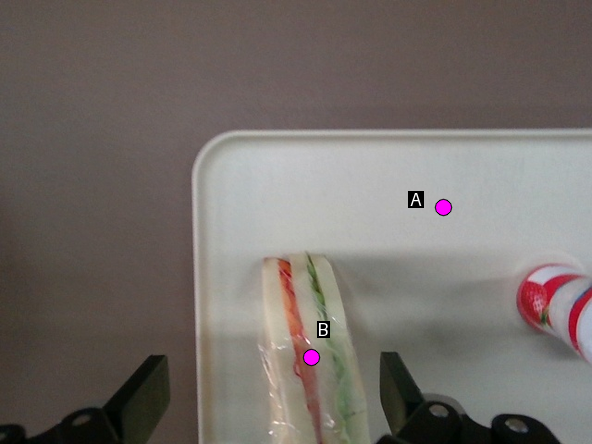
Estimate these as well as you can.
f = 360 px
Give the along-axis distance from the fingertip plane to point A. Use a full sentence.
Projected onto the approach axis, the distance from the fingertips to point A comes to 3.9 inches.
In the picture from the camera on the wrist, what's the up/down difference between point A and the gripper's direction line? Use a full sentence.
Aligning the fingers with point A, as seen in the wrist camera, takes a vertical move of 2.0 inches up.
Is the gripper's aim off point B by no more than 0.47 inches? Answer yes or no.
No
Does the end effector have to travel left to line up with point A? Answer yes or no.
No
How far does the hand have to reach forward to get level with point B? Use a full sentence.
For the fingertips to be even with point B, the arm must advance 0.9 inches.
